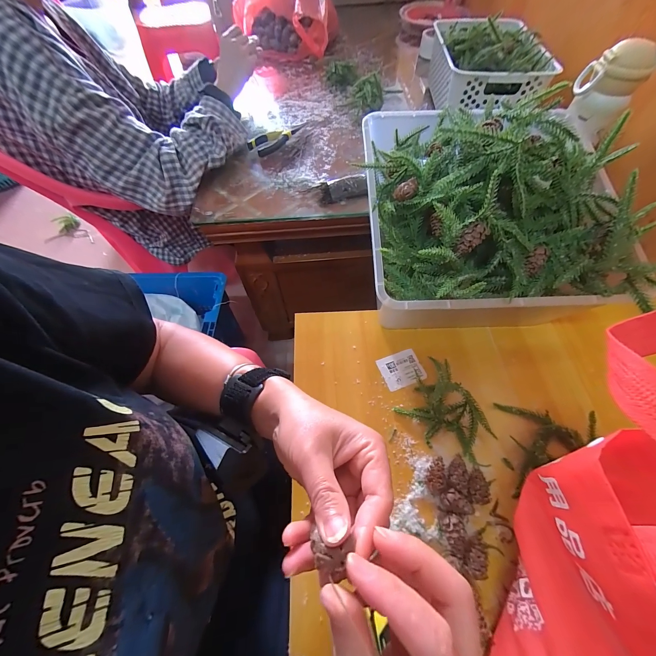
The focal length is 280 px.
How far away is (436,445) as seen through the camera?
1.129ft

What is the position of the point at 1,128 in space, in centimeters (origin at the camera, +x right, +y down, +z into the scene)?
(-56.6, -34.5, 48.1)

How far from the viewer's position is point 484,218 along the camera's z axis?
0.857ft

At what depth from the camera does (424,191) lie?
30.5 centimetres

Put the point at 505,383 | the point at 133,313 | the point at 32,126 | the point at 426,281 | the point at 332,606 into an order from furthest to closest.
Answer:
the point at 32,126
the point at 505,383
the point at 426,281
the point at 133,313
the point at 332,606

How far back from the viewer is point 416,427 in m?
0.357

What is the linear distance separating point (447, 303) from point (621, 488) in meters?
0.185

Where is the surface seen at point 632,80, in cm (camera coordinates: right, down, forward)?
(47.3, -38.3, 43.1)

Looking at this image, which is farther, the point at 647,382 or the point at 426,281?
the point at 426,281

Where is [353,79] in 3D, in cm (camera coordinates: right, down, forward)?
(7.1, -68.3, 76.5)

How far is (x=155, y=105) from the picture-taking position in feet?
2.407

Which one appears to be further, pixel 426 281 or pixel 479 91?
pixel 479 91

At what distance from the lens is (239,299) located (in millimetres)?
1103

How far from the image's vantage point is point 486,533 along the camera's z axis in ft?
0.991

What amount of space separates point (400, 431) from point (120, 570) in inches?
11.35

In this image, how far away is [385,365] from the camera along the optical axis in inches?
15.74

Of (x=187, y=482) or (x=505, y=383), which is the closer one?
(x=187, y=482)

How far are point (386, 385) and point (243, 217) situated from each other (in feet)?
1.285

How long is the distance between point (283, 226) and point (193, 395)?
367 mm

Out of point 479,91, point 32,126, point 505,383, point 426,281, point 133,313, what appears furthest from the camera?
point 479,91

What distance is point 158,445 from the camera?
0.640 ft

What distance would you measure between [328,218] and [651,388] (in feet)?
1.569

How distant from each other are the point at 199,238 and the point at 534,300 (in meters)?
0.825
